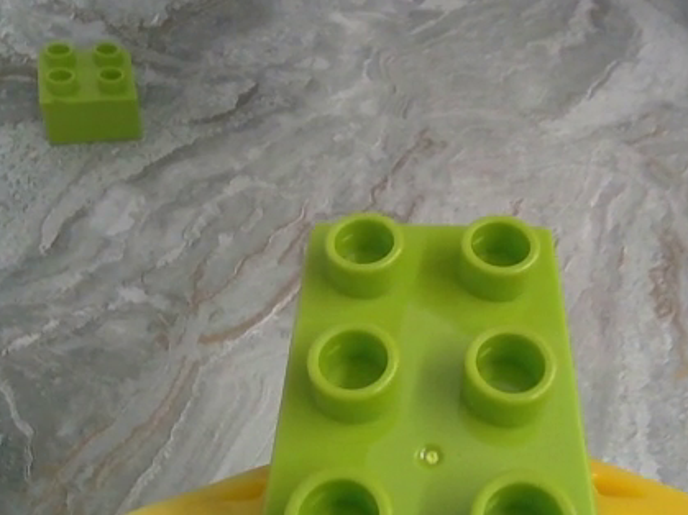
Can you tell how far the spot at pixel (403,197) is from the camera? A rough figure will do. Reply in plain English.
The spot at pixel (403,197) sits about 0.25 metres away.
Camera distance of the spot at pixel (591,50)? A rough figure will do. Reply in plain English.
The spot at pixel (591,50) sits about 0.36 metres away.
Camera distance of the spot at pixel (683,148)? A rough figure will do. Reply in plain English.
Maybe 0.31 metres.
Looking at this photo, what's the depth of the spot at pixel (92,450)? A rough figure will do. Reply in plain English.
Around 0.17 metres.
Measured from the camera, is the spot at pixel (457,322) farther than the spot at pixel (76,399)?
No
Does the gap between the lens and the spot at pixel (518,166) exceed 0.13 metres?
Yes
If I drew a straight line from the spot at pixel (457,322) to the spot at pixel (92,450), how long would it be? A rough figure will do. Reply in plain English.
About 0.13 metres apart.
